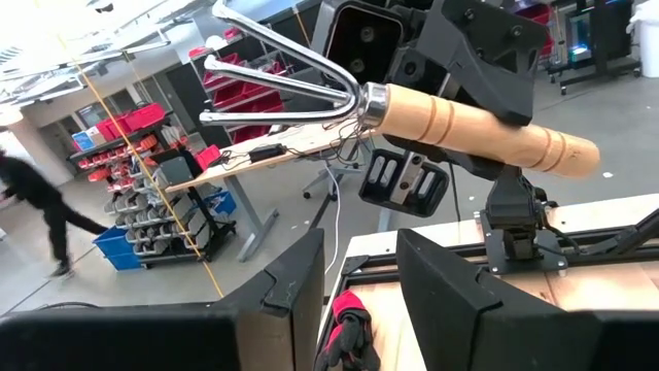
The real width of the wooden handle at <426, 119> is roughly 1.5 centimetres.
